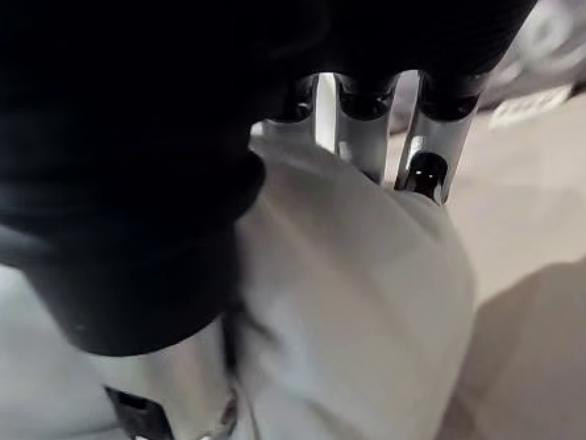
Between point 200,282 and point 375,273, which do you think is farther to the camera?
point 375,273

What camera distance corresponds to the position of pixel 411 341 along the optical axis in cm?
9.9

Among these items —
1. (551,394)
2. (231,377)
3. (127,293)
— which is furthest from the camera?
(551,394)

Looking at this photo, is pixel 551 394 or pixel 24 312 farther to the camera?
pixel 551 394

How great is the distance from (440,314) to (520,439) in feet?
0.262

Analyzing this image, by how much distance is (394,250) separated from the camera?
0.328ft

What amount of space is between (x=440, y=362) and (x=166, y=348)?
7.5 centimetres

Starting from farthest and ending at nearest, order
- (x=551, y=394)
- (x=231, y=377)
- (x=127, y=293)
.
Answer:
(x=551, y=394) > (x=231, y=377) > (x=127, y=293)

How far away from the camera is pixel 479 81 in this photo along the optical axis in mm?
103

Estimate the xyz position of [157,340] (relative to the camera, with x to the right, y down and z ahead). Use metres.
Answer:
(-0.023, 0.020, 0.067)

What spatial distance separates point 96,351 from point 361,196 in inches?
2.62

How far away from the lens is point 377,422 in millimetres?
94

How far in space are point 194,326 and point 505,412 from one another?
14.3 centimetres

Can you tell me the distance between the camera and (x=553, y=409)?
13.9 centimetres

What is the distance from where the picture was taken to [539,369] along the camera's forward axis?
0.501 ft

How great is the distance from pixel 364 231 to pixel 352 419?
0.150 feet

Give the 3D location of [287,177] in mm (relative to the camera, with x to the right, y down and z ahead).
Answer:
(-1, -10, 96)

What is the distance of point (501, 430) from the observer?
0.146 meters

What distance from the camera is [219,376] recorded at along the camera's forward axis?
78 mm

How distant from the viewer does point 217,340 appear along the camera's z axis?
77 mm

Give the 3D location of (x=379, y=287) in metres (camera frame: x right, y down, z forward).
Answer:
(0.022, 0.017, 0.097)

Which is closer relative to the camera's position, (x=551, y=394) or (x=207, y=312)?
(x=207, y=312)

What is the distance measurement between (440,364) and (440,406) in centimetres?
1.6
